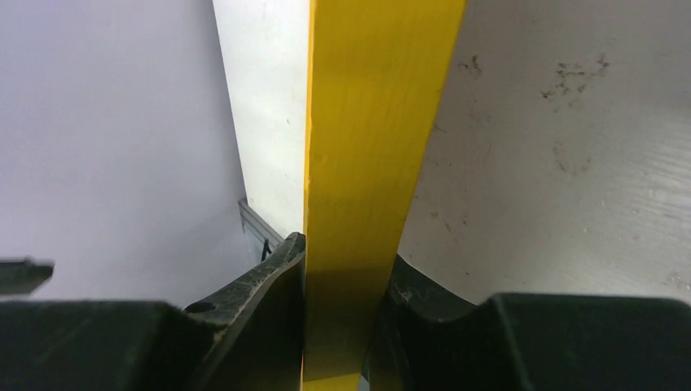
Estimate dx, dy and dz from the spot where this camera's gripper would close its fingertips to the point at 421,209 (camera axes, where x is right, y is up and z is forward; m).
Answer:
(0.079, 0.004, 0.192)

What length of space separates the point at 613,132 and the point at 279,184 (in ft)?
1.592

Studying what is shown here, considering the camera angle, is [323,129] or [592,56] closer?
[323,129]

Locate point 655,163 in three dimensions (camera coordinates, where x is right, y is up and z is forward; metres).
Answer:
(0.166, 0.017, 0.185)

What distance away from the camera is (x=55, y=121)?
55.9 centimetres

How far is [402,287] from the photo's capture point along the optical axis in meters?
0.088

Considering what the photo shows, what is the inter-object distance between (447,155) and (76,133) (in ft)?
1.993

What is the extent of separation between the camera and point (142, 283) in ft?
2.465

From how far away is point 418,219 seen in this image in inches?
13.75

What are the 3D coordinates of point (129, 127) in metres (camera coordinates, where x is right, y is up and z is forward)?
(-0.380, 0.121, 0.626)

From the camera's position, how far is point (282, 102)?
0.505 m

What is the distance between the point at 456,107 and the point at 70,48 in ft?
1.945

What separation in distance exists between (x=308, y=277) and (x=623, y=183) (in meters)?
0.208

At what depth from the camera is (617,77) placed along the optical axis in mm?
187

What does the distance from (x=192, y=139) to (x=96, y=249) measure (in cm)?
27.7

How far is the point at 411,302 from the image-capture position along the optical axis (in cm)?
7.7

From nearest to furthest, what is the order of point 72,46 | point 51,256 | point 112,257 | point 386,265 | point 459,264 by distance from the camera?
point 386,265, point 459,264, point 72,46, point 51,256, point 112,257

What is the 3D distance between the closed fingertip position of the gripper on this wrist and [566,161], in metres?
0.166

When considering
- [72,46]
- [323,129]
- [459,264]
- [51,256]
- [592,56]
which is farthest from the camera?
[51,256]

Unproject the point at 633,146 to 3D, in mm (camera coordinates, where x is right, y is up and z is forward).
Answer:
(159, 27, 190)

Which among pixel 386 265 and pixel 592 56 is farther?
pixel 592 56

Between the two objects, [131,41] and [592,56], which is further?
[131,41]

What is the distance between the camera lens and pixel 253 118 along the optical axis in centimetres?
60.5

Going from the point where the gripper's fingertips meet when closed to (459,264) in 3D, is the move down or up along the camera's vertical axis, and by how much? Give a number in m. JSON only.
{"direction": "down", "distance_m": 0.045}

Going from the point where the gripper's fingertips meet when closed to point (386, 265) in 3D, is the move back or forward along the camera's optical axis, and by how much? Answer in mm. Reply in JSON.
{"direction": "back", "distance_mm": 70}

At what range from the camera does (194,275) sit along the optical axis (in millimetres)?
823

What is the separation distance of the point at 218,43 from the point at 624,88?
65.3 centimetres
